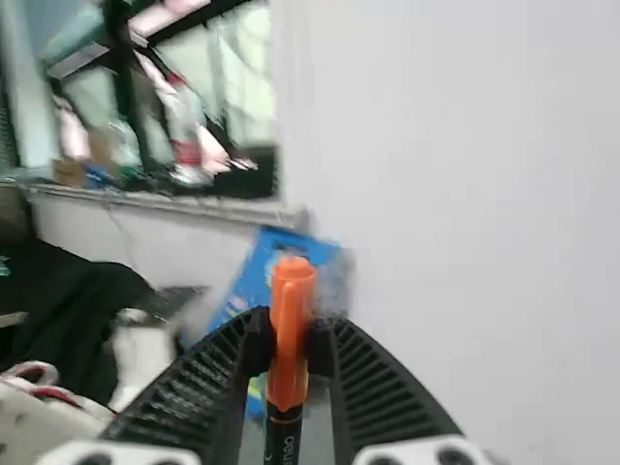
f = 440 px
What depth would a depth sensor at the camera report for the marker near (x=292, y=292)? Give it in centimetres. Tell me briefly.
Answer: That's 11.8 cm.
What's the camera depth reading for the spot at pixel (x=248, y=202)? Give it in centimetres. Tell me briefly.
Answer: It's roughly 82.0 cm from the lens.
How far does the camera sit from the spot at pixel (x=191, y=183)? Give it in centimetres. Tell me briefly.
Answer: It's roughly 100.7 cm from the lens.
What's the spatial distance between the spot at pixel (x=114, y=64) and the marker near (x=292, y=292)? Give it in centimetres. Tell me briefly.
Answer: Looks like 151.4 cm.
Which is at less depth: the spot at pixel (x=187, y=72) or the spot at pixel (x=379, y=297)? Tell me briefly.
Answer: The spot at pixel (x=379, y=297) is nearer.
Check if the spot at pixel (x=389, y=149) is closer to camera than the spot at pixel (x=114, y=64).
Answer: yep
